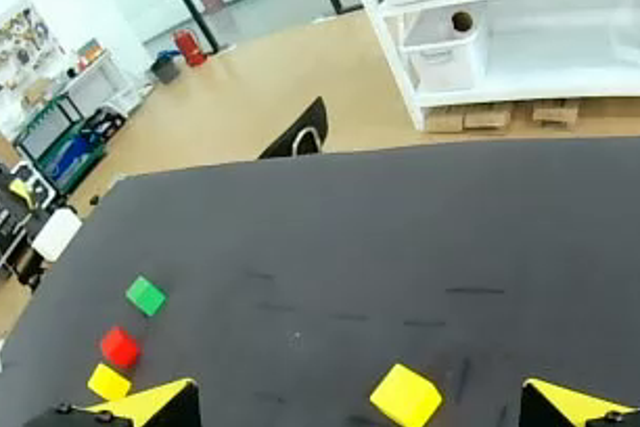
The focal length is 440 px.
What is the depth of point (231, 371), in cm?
36.2
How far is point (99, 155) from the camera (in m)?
3.53
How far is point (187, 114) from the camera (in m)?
3.21
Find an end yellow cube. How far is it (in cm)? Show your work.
Pixel: (404, 396)
Edge pixels: (390, 420), (423, 376)
Apparent size = √((423 − 390)² + (420 − 376)²) = 55 px
Real size ≈ 3.4 cm
Distance from the camera = focal length × real size / apparent size = 440 × 3.4 / 55 = 27.2 cm
